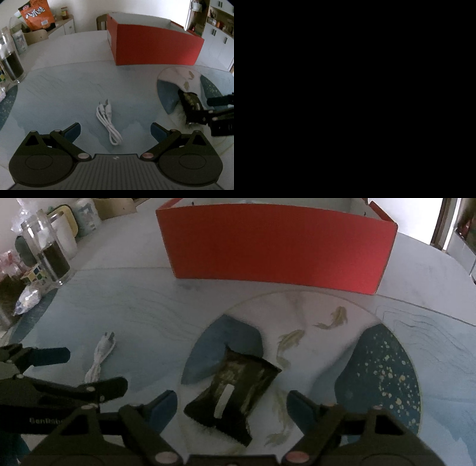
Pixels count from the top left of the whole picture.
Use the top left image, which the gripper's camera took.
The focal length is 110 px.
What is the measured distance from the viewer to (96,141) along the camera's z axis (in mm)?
153

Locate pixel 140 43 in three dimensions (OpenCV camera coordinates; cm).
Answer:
(5.7, -12.6, 22.9)

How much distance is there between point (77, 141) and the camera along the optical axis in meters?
0.151

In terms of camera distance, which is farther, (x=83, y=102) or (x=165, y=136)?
(x=83, y=102)

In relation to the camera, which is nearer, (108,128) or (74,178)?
(74,178)

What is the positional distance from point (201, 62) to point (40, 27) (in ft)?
2.849

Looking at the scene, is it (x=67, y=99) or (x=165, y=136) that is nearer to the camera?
(x=165, y=136)

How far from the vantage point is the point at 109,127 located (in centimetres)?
16.2

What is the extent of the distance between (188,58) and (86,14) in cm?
106.8

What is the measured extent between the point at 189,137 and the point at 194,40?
297mm

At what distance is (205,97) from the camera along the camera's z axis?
21.3 centimetres

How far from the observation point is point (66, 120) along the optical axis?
174 mm

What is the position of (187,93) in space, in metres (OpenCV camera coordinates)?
(0.141, -0.007, 0.183)

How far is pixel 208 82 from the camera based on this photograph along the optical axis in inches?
10.00

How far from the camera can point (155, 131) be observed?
120mm

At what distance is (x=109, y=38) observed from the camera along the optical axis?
0.350 meters

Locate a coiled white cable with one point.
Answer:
(107, 121)

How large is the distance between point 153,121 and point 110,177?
14.8cm
